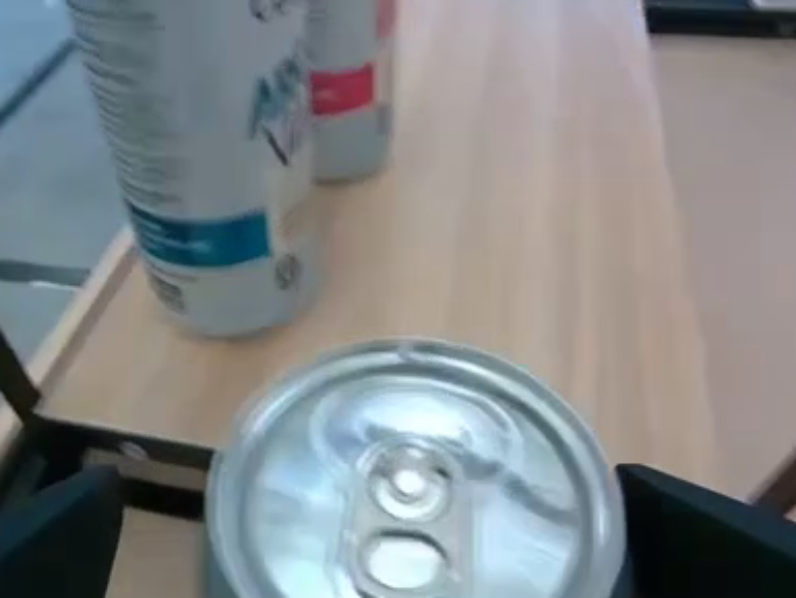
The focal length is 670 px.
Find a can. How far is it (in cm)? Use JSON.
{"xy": [414, 578], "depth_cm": 9.4}
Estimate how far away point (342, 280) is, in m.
0.262
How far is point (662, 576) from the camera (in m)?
0.093
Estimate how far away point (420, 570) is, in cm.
9.5
